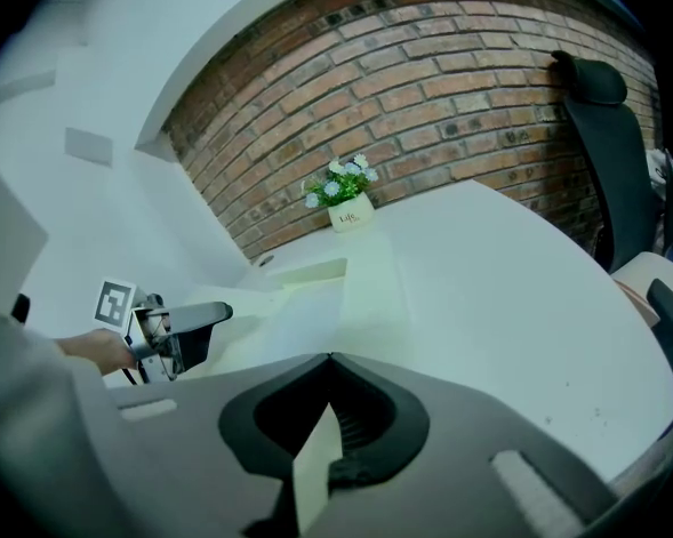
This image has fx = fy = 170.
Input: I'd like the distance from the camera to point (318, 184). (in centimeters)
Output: 39.8
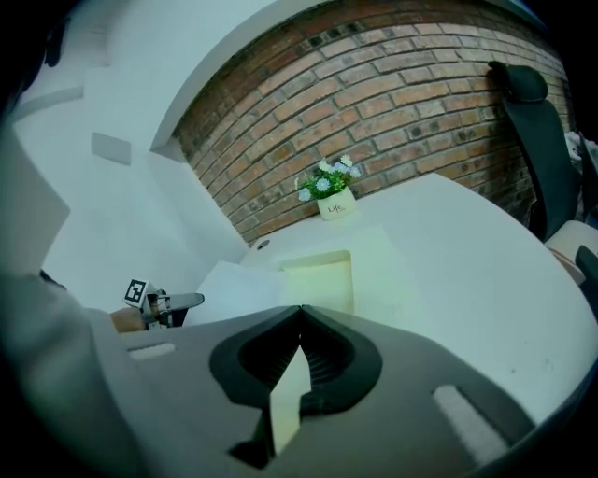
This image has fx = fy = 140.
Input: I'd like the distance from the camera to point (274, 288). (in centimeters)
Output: 31.5
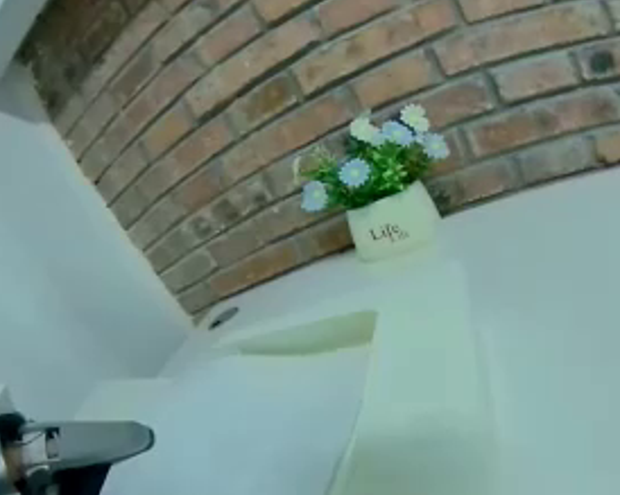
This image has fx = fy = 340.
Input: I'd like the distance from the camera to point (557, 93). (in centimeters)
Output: 39.7
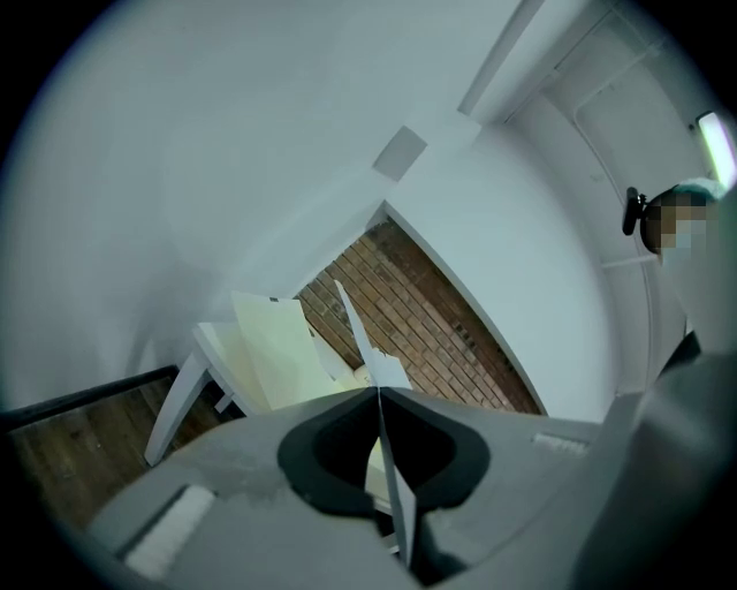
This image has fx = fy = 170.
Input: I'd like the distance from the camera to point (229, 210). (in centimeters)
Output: 33.6
